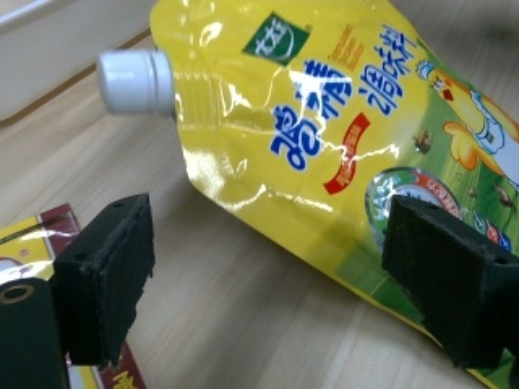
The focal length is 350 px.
Turn this picture upside down. Is the white cap seen at (133, 70) then on the right or left of the yellow spouted pouch? Answer: right
A robot computes the horizontal offset from the yellow spouted pouch to the white cap seen at (133, 70) in image pixels, with x increasing rightward. Is that offset negative or positive? Answer: negative
